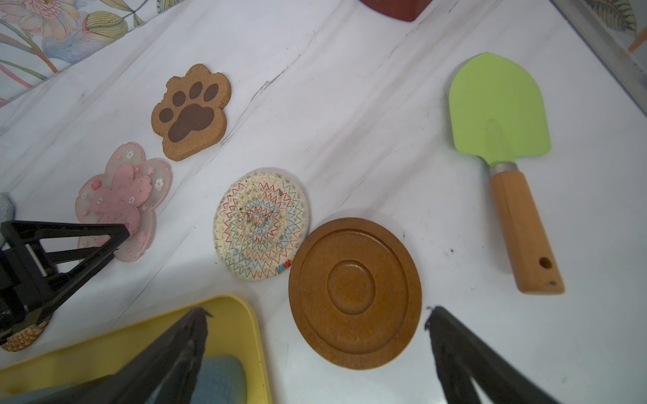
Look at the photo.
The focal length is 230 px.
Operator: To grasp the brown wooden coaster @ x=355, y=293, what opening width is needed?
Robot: 109 mm
